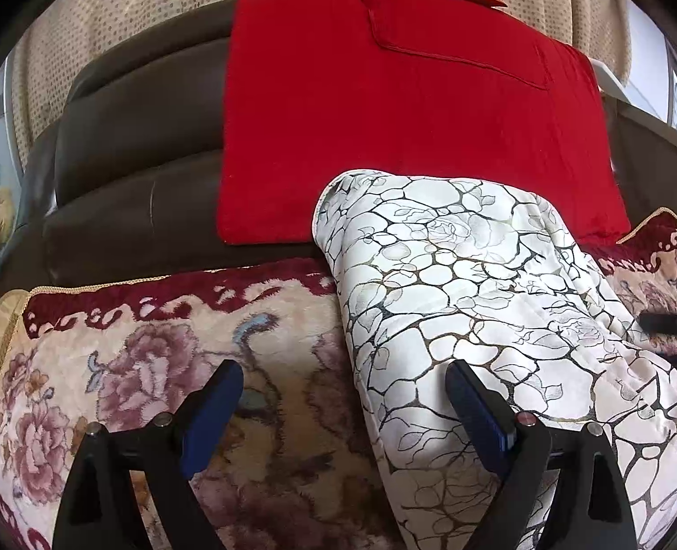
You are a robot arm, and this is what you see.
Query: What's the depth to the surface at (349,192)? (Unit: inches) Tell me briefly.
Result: Close to 9.2 inches.
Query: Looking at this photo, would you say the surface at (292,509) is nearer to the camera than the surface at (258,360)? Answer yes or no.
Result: yes
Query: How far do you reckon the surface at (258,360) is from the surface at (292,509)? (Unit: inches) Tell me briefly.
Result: Around 4.5 inches.
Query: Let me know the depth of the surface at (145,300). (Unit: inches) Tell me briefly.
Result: It's roughly 10.6 inches from the lens.
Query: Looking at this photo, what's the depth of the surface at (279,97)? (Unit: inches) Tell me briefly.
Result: Roughly 12.2 inches.
